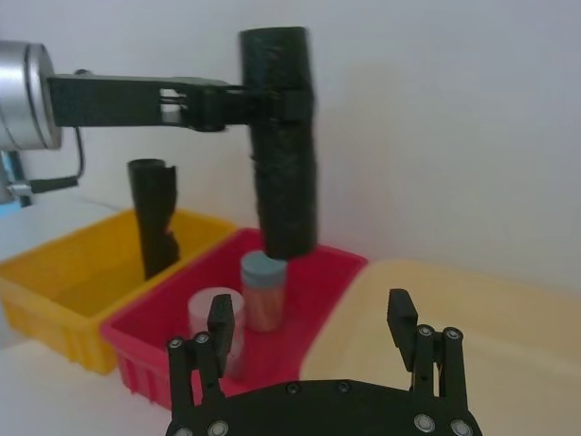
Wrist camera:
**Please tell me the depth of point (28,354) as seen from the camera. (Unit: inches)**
15.1 in

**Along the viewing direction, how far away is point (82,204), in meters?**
0.716 m

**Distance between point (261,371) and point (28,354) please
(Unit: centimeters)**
24.1 cm

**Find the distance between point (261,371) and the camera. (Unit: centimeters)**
38.2 cm

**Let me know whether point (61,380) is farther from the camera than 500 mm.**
no

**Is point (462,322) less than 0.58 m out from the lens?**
yes

